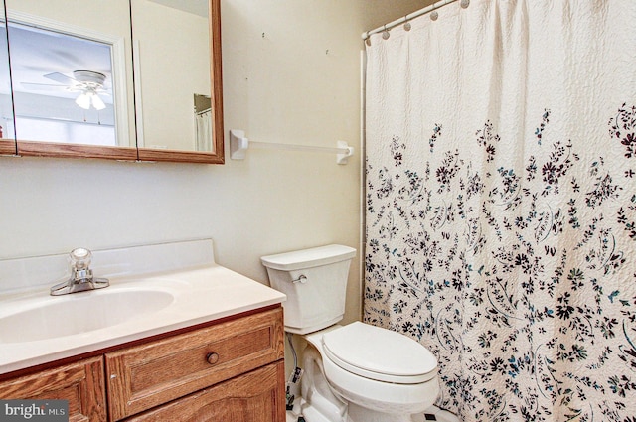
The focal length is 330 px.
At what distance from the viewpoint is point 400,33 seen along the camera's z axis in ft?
5.46

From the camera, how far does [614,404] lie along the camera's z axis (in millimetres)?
1138

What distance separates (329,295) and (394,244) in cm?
46

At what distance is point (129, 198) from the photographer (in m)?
1.19

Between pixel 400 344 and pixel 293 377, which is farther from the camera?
pixel 293 377

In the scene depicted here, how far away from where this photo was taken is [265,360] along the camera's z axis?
99 cm

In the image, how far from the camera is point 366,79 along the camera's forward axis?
1.85m

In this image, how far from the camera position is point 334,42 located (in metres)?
1.74

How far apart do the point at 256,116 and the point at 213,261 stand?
0.66m

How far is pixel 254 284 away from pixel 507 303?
1.02 metres

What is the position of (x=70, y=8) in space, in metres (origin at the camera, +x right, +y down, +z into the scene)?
(-0.78, -0.64, 1.05)

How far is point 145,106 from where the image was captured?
1185 millimetres

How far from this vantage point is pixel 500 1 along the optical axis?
1.31m

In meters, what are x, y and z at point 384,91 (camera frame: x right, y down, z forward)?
(0.35, -0.63, 1.76)

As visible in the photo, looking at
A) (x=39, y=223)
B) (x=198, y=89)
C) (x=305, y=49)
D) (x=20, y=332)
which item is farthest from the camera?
(x=305, y=49)

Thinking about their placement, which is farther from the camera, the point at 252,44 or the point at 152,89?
the point at 252,44

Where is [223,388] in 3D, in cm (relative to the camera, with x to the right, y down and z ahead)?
(-26, 48, 91)

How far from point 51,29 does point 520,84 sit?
5.31 feet

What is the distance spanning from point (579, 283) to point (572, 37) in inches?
33.9

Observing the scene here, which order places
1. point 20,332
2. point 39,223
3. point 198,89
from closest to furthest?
point 20,332, point 39,223, point 198,89

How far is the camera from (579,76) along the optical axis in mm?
1148

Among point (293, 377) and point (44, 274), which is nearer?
point (44, 274)

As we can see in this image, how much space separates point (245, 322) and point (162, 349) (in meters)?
0.22
